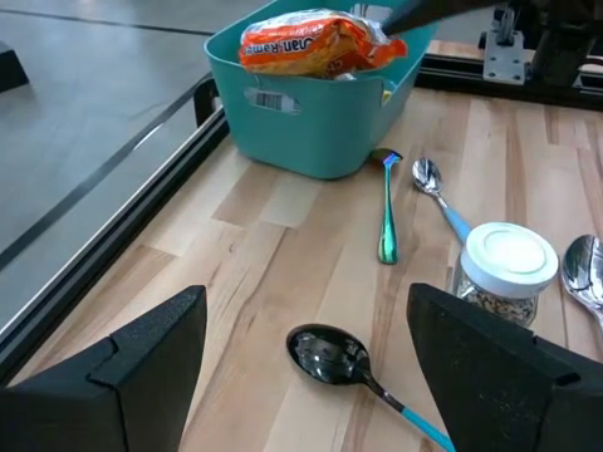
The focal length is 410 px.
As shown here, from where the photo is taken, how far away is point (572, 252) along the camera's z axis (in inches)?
13.50

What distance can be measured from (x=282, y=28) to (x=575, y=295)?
305 mm

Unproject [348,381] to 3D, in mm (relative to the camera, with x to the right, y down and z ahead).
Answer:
(30, 100, 264)

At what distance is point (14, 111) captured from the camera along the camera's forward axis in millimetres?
2286

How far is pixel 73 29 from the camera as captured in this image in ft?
10.353

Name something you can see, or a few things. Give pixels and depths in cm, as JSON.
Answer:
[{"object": "teal bin", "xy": [307, 93], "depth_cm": 35.3}, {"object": "orange ramen packet", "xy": [318, 45], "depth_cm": 31.0}]

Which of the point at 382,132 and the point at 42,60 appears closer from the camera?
the point at 382,132

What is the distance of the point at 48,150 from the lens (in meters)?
2.009

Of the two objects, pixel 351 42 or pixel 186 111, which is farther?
pixel 186 111

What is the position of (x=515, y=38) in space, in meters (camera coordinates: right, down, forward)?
(0.321, -0.282, 0.635)

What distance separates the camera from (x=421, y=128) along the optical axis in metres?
0.508

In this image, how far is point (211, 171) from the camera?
0.446 m

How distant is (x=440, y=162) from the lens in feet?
1.508

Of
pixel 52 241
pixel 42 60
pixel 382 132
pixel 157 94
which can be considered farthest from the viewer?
pixel 42 60

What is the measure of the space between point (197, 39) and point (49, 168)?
62.58 inches

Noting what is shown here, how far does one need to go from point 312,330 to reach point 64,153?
2120mm

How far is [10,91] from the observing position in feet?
8.017

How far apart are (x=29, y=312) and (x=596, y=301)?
1.397 feet
